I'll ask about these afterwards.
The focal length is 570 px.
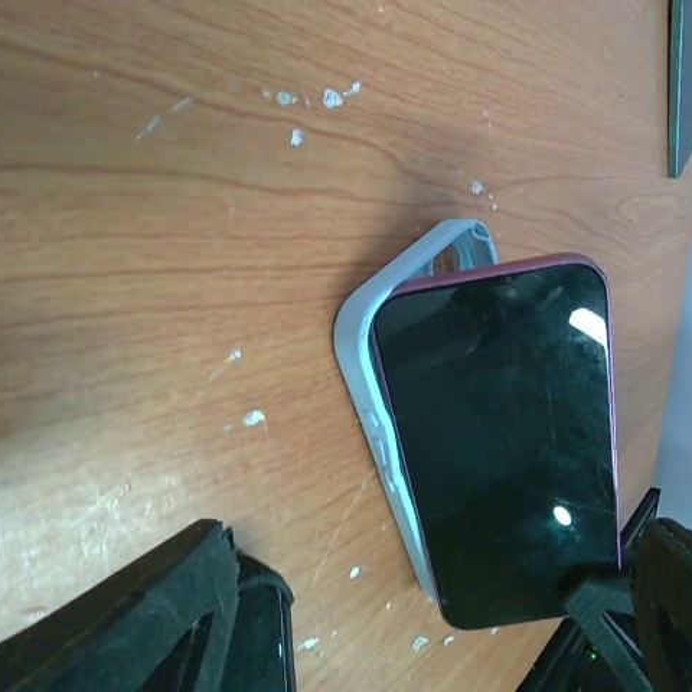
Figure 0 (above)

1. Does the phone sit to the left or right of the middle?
Right
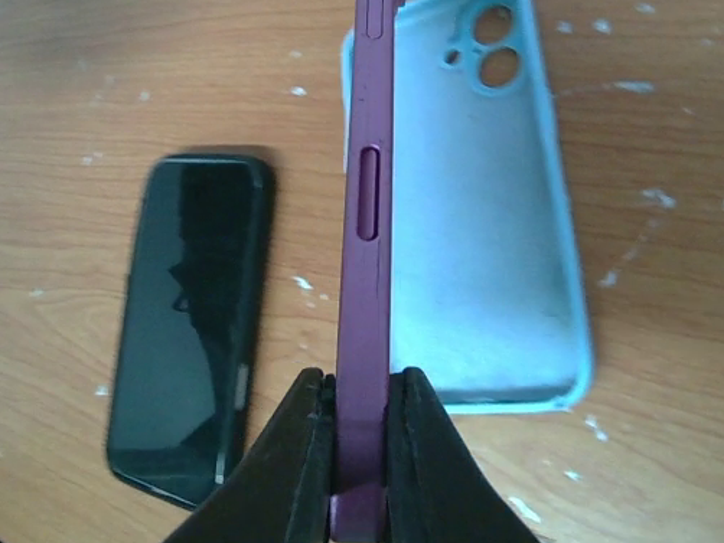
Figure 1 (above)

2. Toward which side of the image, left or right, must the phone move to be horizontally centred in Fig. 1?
Right
